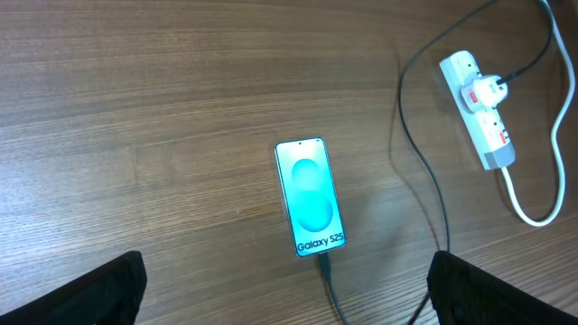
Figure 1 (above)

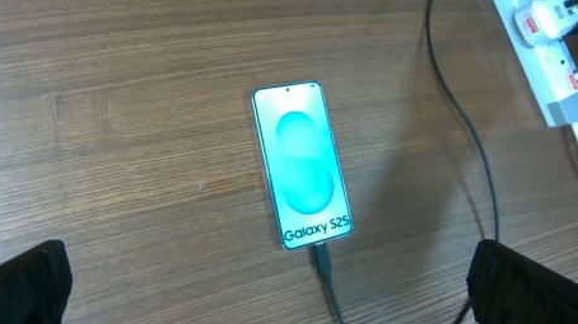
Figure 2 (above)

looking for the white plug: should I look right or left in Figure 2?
right
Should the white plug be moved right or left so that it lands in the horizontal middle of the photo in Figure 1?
left
